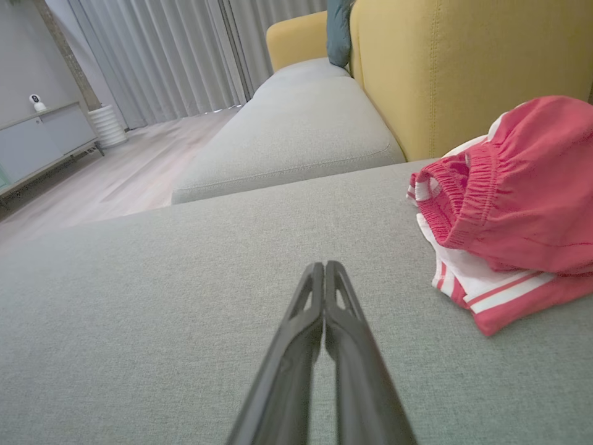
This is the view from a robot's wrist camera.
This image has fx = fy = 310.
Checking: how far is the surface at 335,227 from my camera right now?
34cm
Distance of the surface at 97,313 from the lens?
32cm
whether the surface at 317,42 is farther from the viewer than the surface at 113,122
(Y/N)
N
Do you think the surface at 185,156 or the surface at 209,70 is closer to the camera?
the surface at 185,156
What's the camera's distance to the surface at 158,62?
360cm
